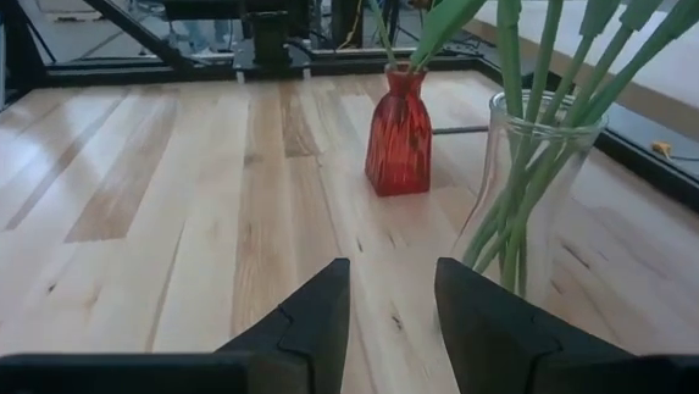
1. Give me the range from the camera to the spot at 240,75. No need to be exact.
64cm
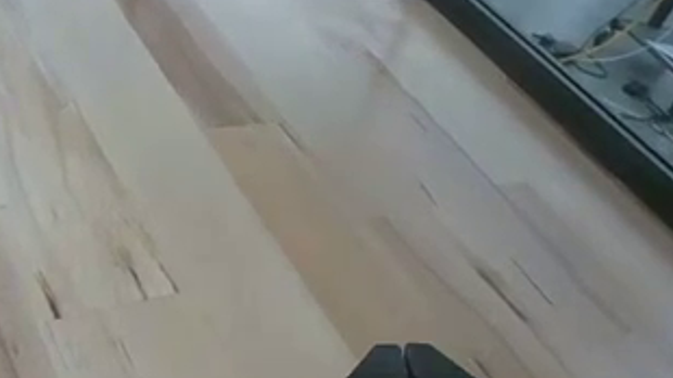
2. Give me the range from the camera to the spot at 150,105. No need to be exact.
29cm
